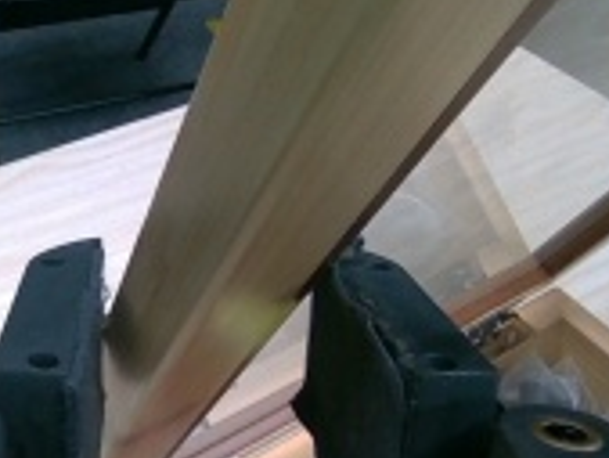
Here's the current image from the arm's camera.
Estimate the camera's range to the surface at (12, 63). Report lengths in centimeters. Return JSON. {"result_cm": 157.9}
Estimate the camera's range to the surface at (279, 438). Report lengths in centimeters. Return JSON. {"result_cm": 25.6}
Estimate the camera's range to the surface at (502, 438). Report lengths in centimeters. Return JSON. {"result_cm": 7.4}
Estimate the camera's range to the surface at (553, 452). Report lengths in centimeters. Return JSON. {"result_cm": 7.1}
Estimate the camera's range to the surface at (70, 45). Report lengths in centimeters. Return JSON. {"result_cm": 167.3}
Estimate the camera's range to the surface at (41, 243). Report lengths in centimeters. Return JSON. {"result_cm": 39.5}
